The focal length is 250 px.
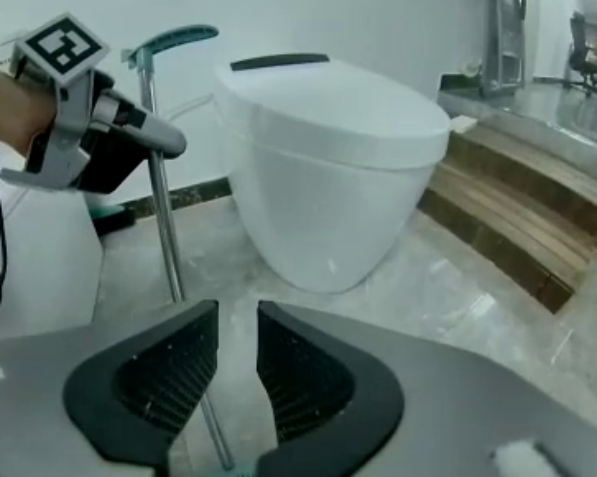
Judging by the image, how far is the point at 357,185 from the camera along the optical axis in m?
0.362

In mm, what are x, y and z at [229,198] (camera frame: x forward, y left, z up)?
(984, 281, 161)

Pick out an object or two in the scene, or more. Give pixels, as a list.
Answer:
- pole (161, 224)

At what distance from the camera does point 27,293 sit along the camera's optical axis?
11.07 inches

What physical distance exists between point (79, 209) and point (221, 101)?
0.511 meters

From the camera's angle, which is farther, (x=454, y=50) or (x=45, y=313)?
(x=454, y=50)

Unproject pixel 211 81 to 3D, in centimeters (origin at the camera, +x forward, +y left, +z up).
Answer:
(67.0, 27.2, 51.2)

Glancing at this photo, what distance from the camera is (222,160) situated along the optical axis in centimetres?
87.9

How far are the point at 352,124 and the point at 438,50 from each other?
1307 millimetres

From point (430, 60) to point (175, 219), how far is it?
148.0 centimetres

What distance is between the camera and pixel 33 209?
12.43 inches

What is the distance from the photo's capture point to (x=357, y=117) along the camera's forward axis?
1.114 feet

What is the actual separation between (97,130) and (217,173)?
767mm

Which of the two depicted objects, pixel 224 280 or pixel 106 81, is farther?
pixel 224 280

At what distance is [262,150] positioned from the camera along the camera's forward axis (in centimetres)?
41.1

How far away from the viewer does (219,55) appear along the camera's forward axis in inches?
24.69

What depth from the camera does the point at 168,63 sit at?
0.566 m

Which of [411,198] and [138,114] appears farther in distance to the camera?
[411,198]
